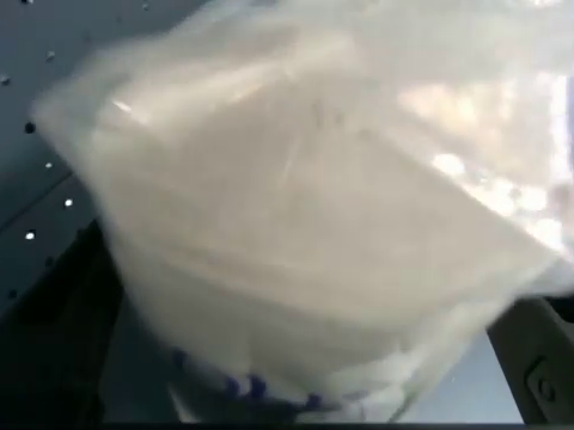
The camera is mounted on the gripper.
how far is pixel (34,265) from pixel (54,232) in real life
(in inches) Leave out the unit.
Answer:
0.9
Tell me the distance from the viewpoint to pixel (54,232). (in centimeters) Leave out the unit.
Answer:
21.8
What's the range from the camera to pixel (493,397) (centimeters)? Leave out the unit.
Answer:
18.7
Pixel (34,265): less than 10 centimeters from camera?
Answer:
No.
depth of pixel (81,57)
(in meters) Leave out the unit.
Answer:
0.213
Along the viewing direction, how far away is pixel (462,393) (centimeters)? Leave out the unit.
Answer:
18.7
